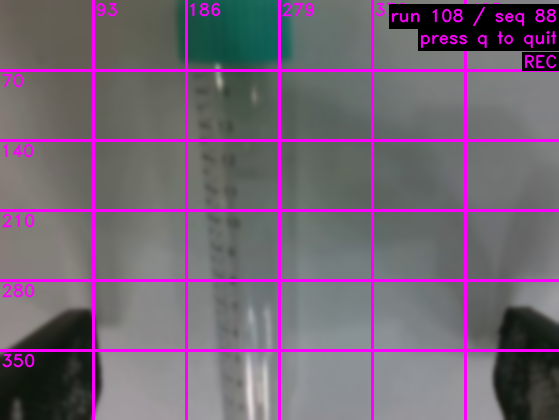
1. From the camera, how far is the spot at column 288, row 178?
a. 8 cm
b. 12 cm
b.
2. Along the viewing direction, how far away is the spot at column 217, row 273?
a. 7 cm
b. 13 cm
b.
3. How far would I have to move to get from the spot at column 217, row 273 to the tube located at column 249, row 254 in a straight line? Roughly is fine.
1 cm.
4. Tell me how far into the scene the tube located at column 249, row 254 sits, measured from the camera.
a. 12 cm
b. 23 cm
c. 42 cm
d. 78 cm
a.
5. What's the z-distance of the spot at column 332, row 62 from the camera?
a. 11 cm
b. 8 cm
a.
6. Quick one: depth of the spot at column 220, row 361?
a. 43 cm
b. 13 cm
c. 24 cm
b.
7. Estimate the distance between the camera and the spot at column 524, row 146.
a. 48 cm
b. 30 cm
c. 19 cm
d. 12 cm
d.
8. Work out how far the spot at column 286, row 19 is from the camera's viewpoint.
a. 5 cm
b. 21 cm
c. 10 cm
c.
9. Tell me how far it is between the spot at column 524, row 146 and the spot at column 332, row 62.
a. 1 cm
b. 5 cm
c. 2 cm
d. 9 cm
b.
